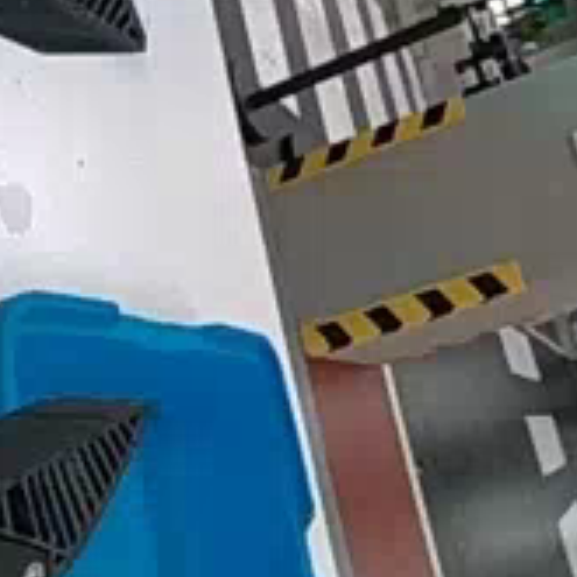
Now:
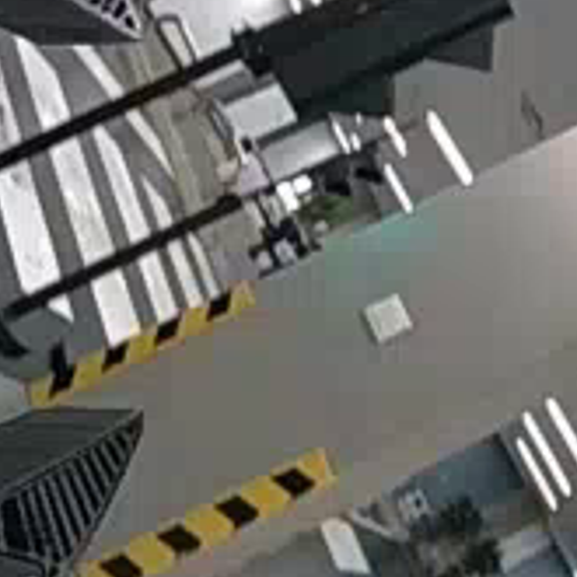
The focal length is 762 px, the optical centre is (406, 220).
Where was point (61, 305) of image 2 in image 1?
[290, 103]
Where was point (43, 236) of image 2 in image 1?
[277, 36]
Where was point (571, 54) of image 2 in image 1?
out of view
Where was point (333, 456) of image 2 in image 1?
[526, 268]
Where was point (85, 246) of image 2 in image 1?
[311, 48]
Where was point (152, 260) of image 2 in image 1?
[368, 69]
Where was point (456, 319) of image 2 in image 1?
out of view
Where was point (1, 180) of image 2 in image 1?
out of view
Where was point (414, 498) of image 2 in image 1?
out of view
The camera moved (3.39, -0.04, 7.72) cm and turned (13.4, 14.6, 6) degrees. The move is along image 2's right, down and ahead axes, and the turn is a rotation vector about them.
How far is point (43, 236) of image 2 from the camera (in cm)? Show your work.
Match in image 1: (277, 36)
Lens distortion: small
Corrected for the turn = (277, 36) rotated by (-13.4, -14.6, -6) degrees = (59, 237)
Disparity in x = 59 - 43 = 16 px
Pixels from centre = 59 - 406 = -347 px
Depth = (focal length * move right - pixels from centre * move ahead) / disparity = (762 * 3.39 - (-347) * 7.72) / 16 = (2583.18 - (-2678.84)) / 16 = 5262.02 / 16 = 328.9 cm
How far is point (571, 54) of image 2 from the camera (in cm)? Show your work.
Match in image 1: out of view, so can't triangulate
Depth ~ 397.1 cm
